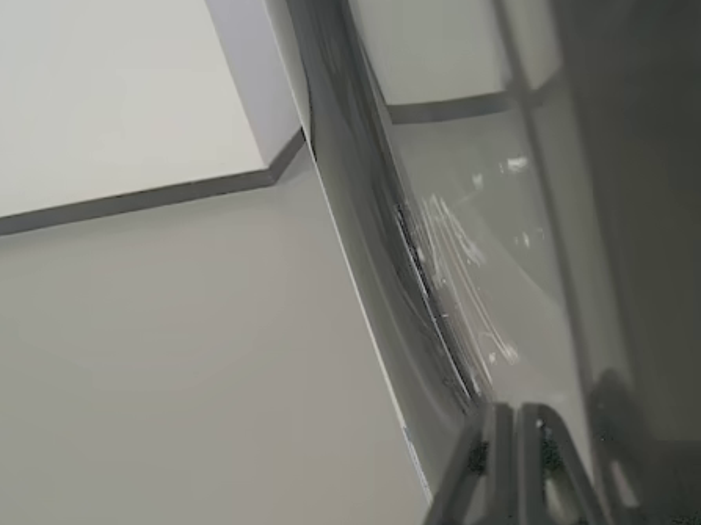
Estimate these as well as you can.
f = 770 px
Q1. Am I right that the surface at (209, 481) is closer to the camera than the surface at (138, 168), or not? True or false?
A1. true

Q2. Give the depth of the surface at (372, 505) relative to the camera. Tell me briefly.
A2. It's roughly 83.7 centimetres from the lens.

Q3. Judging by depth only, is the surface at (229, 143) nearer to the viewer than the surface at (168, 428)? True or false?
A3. false

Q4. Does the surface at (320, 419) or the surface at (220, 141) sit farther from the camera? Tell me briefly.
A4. The more distant is the surface at (220, 141).

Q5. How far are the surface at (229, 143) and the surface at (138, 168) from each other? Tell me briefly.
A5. Roughly 20.0 centimetres in a straight line.

